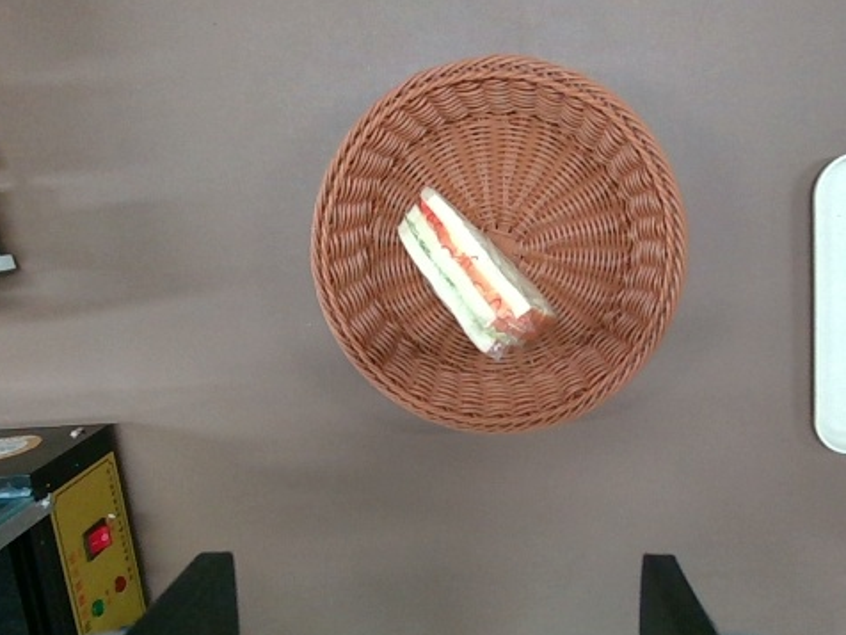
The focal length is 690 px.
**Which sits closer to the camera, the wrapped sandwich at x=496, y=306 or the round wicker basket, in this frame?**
the wrapped sandwich

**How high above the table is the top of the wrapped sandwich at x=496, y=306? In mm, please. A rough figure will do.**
125 mm

